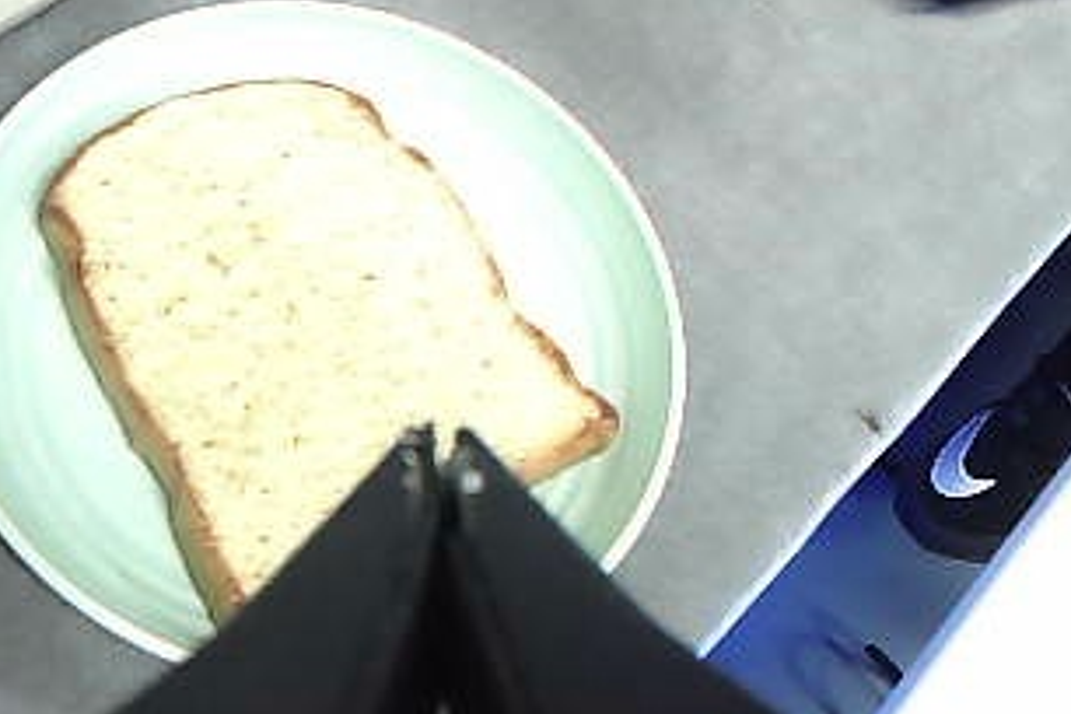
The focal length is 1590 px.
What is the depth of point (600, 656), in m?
0.09
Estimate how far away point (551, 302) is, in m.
0.45
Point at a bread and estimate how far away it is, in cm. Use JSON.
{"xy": [285, 288], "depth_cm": 43.0}
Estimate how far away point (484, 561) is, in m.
0.10
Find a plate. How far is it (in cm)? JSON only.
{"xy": [57, 481], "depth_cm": 39.6}
